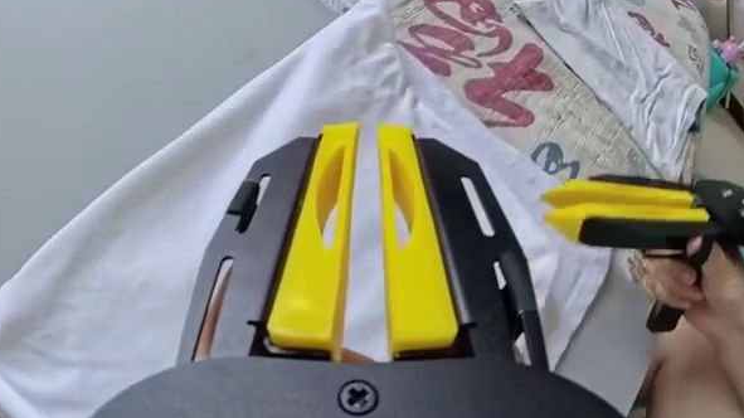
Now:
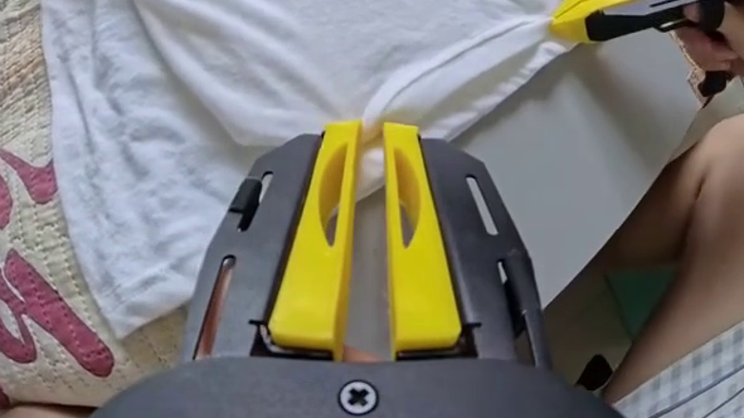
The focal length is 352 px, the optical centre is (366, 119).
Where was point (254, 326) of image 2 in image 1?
on the gripper
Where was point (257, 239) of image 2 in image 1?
on the gripper
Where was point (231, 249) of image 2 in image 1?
on the gripper
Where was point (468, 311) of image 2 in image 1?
on the gripper
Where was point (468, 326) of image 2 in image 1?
on the gripper
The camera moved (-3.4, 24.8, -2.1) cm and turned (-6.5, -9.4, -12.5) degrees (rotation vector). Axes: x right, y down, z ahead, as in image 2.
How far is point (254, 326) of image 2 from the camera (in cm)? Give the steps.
Match in image 1: it moves with the camera, so can't triangulate
Estimated depth ≈ 6.1 cm
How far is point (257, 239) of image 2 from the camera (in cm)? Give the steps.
Match in image 1: it moves with the camera, so can't triangulate
Estimated depth ≈ 7.8 cm
